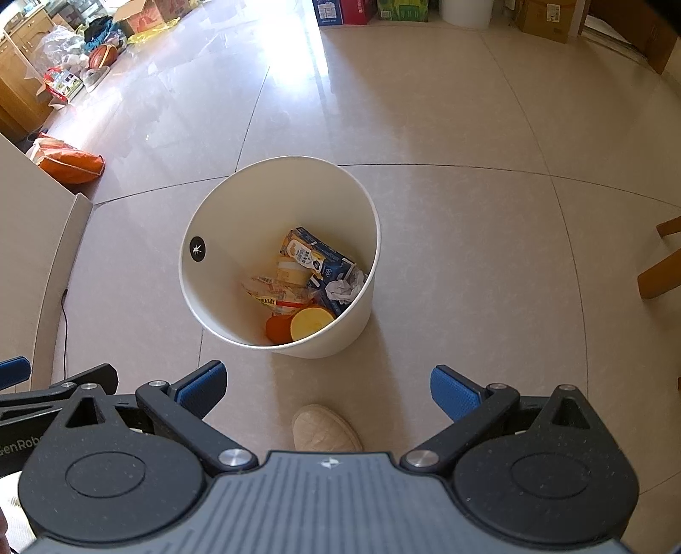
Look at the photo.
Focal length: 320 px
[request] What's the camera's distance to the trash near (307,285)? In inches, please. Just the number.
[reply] 19.1
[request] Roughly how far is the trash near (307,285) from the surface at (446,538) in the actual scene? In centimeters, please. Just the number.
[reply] 45.8
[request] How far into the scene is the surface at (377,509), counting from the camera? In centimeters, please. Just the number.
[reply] 4.5
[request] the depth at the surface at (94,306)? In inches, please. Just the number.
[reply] 24.5
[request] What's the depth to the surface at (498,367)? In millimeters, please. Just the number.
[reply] 471
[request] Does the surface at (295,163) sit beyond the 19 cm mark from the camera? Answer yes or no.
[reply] Yes
